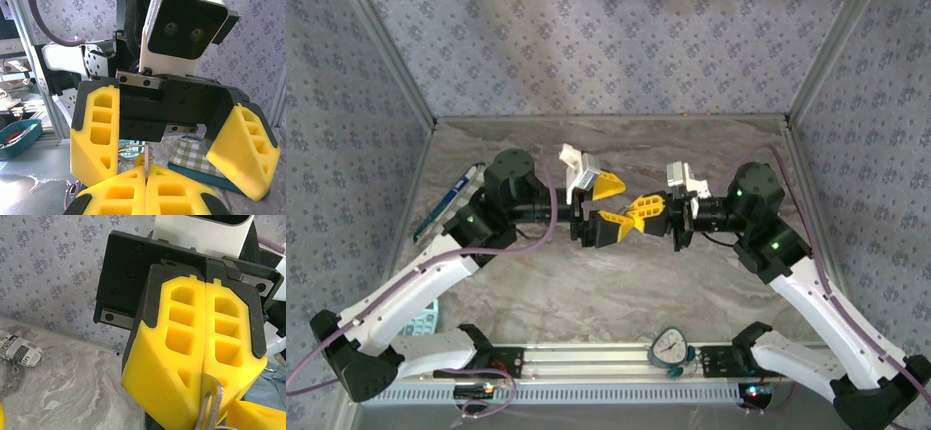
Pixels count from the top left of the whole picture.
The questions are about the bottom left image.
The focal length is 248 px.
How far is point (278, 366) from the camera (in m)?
0.90
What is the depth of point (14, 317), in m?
0.81
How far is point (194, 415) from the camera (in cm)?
7.7
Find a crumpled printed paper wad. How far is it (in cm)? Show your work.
Position in the image: (10, 347)
Opposite edges: (5, 358), (15, 335)
Apparent size = sqrt((15 - 5)^2 + (358 - 335)^2) = 25 px
Actual size ≈ 6.1 cm
Distance from the camera = focal length * actual size / apparent size = 248 * 6.1 / 25 = 60.5 cm
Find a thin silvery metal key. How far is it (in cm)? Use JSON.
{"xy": [210, 400], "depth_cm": 7.6}
